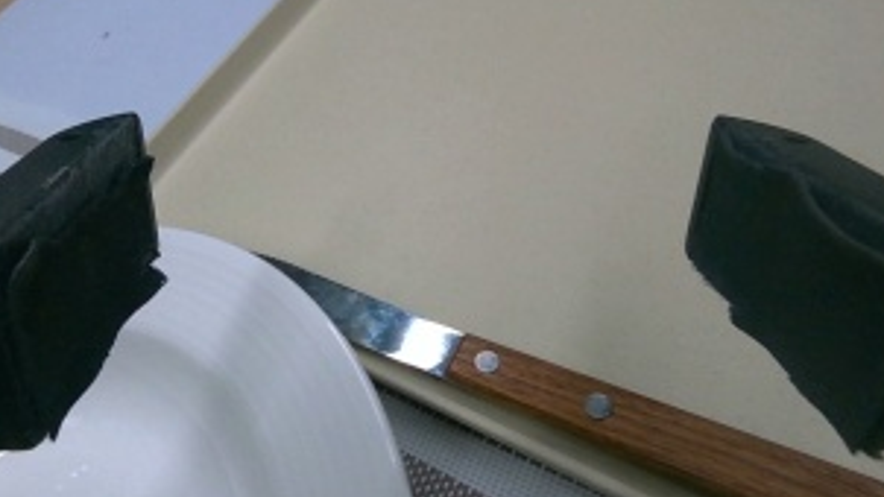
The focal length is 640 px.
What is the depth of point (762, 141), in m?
0.086
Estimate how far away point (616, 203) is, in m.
0.186
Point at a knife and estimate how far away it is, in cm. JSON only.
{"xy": [771, 480], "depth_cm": 12.2}
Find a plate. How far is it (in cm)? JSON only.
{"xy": [229, 428], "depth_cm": 15.4}
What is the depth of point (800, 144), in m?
0.084
